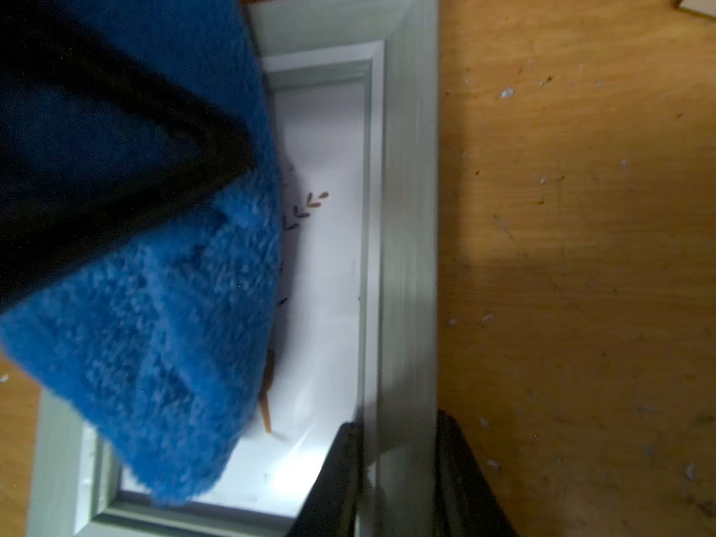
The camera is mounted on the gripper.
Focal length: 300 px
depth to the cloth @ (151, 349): 9 cm.
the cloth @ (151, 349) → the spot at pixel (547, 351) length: 12 cm.
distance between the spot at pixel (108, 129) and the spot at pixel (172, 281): 4 cm.
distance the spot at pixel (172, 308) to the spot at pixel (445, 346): 8 cm.
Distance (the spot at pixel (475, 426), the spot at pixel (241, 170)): 11 cm.
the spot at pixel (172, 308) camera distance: 9 cm.
